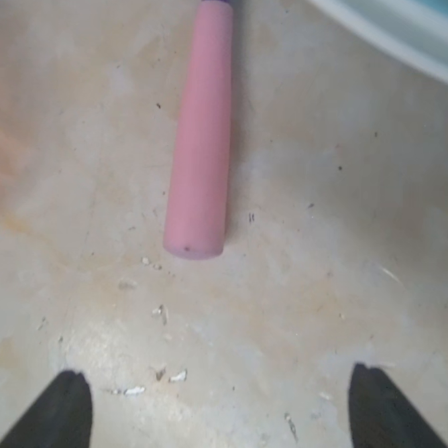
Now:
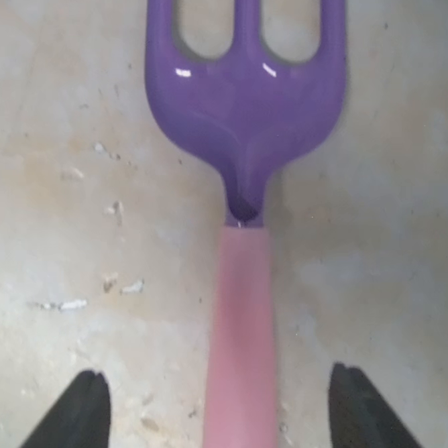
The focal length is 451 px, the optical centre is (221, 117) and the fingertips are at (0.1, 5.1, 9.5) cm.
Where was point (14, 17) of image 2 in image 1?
[79, 163]
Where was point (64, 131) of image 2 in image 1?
[119, 249]
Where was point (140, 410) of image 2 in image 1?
out of view
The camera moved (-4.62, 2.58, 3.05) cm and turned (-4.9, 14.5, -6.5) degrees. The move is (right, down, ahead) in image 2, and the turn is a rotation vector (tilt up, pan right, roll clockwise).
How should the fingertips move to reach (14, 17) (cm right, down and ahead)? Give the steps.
Match in image 1: (79, 163)
Lens distortion: small, but non-square pixels can throw off triangulation
Depth: about 16.3 cm
Right of the camera: about -7.5 cm
Down from the camera: about -3.4 cm
From the fingertips = (right, down, depth) - fingertips = (-7.5, -3.4, 16.3) - (0.1, 5.1, 9.5) = (-7.6, -8.5, 6.8) cm
If I closed now, would that point be between the fingertips? no
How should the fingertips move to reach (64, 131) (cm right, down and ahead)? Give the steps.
Match in image 1: (119, 249)
Lens distortion: small
With the camera's turn undone = (119, 249) rotated by (4.9, -14.5, 6.5) degrees = (-21, 199)
Parallax in x = -21 - 64 = -85 px
Pixels from centre = -21 - 221 = -242 px
Depth = (focal length * move right - pixels from centre * move ahead) / parallax = (451 * (-4.62) - (-242) * 3.05) / (-85) = (-2083.62 - (-738.1)) / (-85) = -1345.52 / (-85) = 15.8 cm
Right of the camera = (x - centre x) * depth / focal length = (64 - 221) * 15.8 / 451 = -5.5 cm
Down from the camera = (y - centre y) * depth / focal length = (131 - 117) * 15.8 / 451 = 0.5 cm
From the fingertips = (right, down, depth) - fingertips = (-5.5, 0.5, 15.8) - (0.1, 5.1, 9.5) = (-5.6, -4.6, 6.3) cm
If I closed now, would that point be between the fingertips? no
